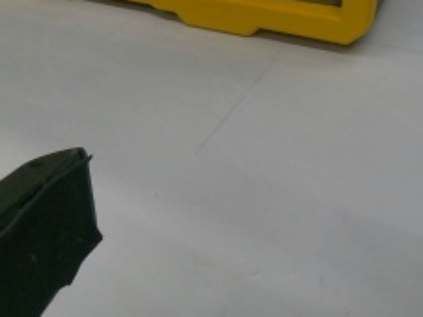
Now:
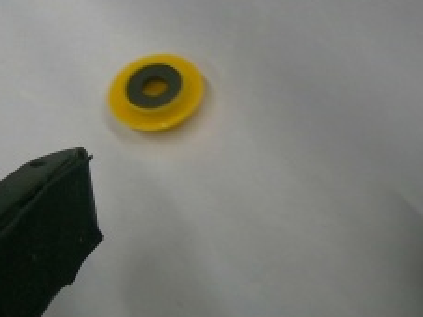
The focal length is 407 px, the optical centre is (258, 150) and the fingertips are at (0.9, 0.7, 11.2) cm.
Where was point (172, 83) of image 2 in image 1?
out of view
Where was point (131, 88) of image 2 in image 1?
out of view
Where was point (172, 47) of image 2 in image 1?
out of view
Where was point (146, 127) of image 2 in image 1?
out of view
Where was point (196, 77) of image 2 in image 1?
out of view
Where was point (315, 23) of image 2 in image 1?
[29, 92]
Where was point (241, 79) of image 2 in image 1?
out of view
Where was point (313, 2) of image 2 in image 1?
[29, 82]
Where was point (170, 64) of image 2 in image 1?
out of view
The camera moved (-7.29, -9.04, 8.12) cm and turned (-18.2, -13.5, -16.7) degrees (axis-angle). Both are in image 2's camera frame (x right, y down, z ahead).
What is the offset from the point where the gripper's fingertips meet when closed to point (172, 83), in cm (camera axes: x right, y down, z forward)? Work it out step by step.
Same point in image 1: out of view, so can't triangulate
Depth: about 12.5 cm
Right of the camera = (x - centre x) * depth / focal length = (172 - 258) * 12.5 / 407 = -2.6 cm
Down from the camera = (y - centre y) * depth / focal length = (83 - 150) * 12.5 / 407 = -2.1 cm
From the fingertips = (right, down, depth) - fingertips = (-2.6, -2.1, 12.5) - (0.9, 0.7, 11.2) = (-3.5, -2.8, 1.3) cm
If I closed now, would that point be between the fingertips? no
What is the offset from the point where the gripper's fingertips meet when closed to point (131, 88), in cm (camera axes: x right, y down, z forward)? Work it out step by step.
Same point in image 1: out of view, so can't triangulate
Depth: about 12.5 cm
Right of the camera = (x - centre x) * depth / focal length = (131 - 258) * 12.5 / 407 = -3.9 cm
Down from the camera = (y - centre y) * depth / focal length = (88 - 150) * 12.5 / 407 = -1.9 cm
From the fingertips = (right, down, depth) - fingertips = (-3.9, -1.9, 12.5) - (0.9, 0.7, 11.2) = (-4.8, -2.6, 1.3) cm
If I closed now, would that point be between the fingertips? no
